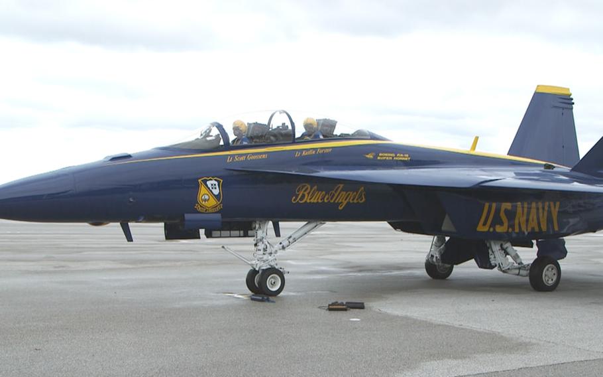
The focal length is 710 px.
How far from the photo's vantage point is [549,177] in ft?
38.5

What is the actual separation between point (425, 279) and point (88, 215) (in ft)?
21.4

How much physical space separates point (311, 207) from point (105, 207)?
301cm

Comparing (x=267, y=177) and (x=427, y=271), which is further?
(x=427, y=271)

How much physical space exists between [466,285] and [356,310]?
3.76 m

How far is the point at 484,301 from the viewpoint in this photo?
32.8 ft

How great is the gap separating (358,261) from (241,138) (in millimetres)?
7012

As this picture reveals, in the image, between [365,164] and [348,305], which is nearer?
[348,305]

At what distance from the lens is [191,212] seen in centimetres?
973

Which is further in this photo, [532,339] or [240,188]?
[240,188]

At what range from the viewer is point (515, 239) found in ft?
36.8

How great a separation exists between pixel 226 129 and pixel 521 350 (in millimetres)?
5364

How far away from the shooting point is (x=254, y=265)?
10258 millimetres

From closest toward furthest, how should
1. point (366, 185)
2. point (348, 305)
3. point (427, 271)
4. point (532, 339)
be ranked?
point (532, 339)
point (348, 305)
point (366, 185)
point (427, 271)

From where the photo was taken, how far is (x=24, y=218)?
8.77 metres

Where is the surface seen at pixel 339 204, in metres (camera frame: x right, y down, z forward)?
(0.57, 0.24, 10.73)

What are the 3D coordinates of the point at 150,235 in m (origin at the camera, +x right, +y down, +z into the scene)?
(-5.97, 1.85, 28.28)

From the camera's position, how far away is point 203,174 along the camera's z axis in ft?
32.2

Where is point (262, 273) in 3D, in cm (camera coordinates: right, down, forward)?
(-55, 120, 1010)

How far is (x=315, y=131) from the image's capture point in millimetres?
10812

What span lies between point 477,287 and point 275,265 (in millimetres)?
3684

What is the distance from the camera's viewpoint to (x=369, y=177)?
10258mm

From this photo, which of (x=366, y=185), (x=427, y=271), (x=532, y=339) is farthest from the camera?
(x=427, y=271)
